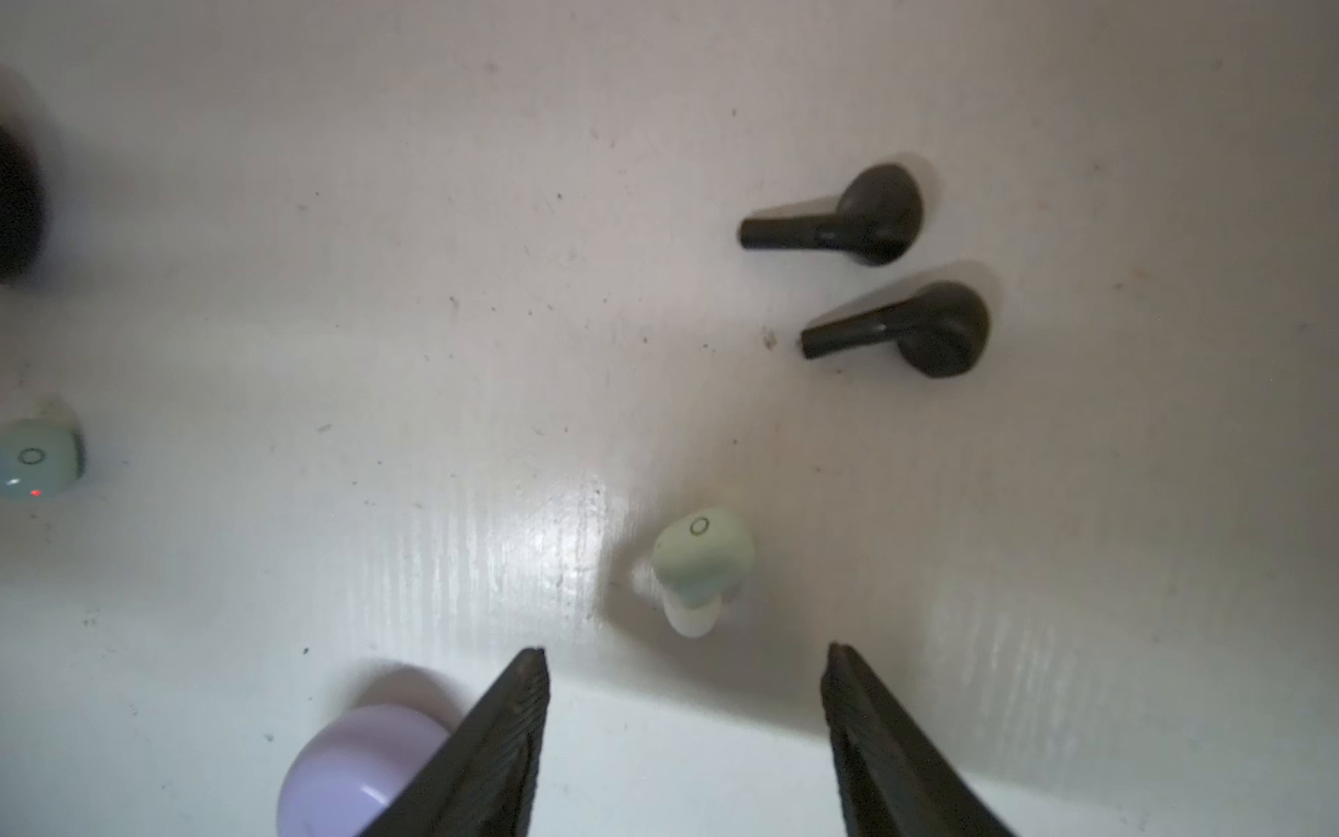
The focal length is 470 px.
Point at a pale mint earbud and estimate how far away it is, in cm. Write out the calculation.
Location: (704, 553)
Edge pixels: (665, 612), (732, 512)
Apparent span = √((732 - 665)² + (612 - 512)²) = 120 px
Physical span ≈ 2.7 cm
Depth = focal length × physical span / apparent span = 470 × 2.7 / 120 = 10.6 cm
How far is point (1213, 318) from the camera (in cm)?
8.4
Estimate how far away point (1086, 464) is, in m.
0.09
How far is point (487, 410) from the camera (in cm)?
10.9
